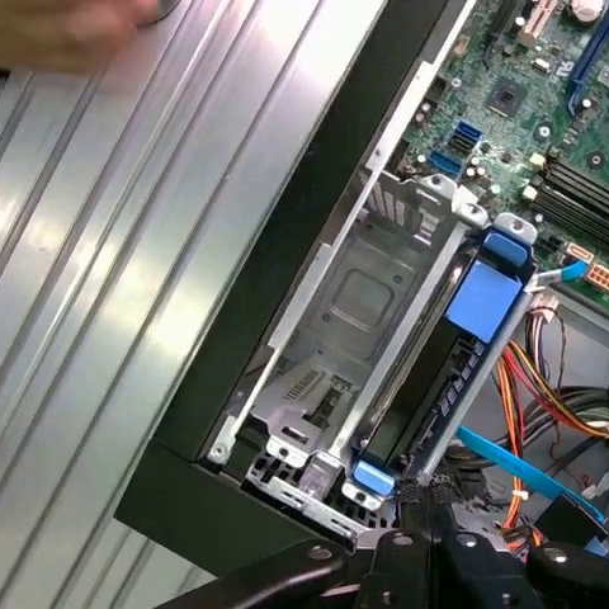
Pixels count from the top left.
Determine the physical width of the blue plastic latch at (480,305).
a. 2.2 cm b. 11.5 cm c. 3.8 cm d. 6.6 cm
a.
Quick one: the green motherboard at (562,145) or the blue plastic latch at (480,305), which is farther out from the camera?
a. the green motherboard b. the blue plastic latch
a.
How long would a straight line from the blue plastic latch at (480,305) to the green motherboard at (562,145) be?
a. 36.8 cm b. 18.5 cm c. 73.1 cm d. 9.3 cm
b.
